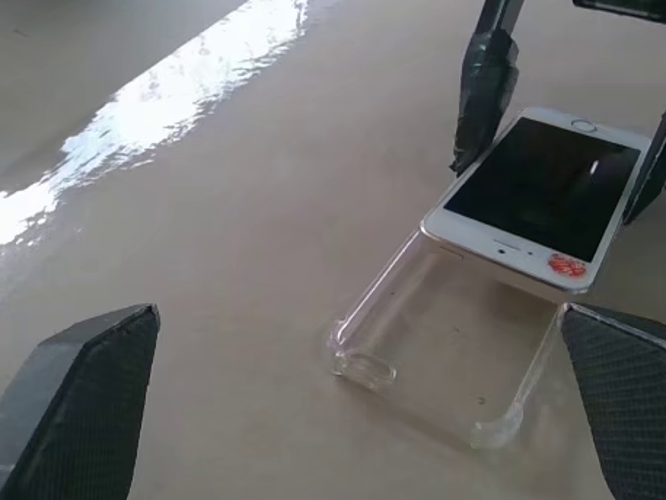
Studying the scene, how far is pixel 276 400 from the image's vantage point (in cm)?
16.5

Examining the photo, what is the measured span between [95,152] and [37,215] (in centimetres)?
4.1

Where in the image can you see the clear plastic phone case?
(439, 346)

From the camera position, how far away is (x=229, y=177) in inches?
9.16

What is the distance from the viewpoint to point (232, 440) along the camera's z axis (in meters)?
0.155

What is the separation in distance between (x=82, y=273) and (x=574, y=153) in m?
0.184

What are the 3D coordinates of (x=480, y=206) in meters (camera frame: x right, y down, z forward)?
(0.050, -0.015, 0.198)

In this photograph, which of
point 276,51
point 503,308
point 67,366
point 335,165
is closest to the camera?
point 67,366

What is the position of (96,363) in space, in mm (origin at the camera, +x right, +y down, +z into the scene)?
(-31, 15, 73)

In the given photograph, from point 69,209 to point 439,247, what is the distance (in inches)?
5.42

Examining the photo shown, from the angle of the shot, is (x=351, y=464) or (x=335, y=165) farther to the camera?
(x=335, y=165)

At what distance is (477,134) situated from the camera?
221 mm

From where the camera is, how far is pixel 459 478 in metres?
0.149

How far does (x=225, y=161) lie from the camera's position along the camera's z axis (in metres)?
0.239

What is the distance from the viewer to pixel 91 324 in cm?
8.4

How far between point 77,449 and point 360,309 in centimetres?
13.2

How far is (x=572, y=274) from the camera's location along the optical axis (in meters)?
0.173
